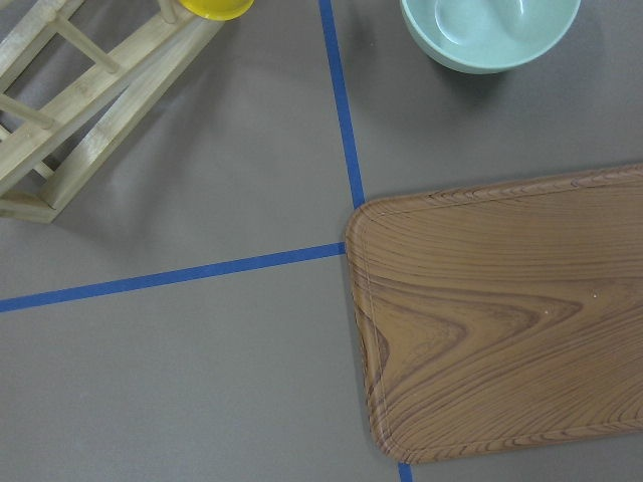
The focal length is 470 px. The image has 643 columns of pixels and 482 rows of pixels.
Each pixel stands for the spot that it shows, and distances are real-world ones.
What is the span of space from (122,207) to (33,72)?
13.8cm

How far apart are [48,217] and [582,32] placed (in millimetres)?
470

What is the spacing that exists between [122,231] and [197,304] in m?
0.088

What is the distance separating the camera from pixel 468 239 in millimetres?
381

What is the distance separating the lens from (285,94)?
394 mm

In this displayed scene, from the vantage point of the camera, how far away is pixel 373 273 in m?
0.382

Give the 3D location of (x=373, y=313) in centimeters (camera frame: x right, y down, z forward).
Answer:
(4.2, 5.7, 38.2)

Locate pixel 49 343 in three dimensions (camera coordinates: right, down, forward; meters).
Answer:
(-0.228, 0.084, 0.391)

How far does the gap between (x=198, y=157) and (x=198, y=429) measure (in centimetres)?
22.7

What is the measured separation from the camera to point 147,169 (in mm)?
393

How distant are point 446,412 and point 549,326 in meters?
0.109

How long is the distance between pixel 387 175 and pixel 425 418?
203mm

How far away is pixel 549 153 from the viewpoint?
1.283ft

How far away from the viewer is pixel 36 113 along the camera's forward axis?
0.291 m

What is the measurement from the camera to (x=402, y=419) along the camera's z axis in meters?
0.382

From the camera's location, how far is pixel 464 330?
15.00 inches

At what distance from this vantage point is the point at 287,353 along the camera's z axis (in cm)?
38.9

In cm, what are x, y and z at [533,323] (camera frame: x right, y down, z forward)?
(17.3, 6.5, 38.1)
